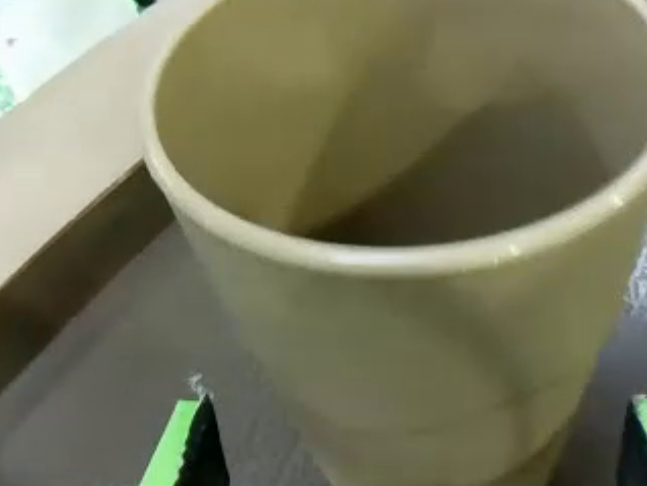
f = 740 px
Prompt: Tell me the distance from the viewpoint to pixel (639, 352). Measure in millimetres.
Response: Estimated at 247 mm.

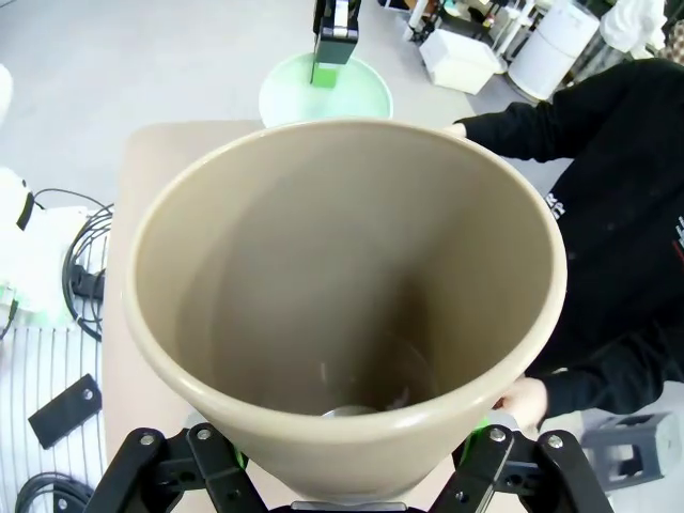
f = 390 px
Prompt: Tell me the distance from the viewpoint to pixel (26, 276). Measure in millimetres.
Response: Estimated at 460 mm.

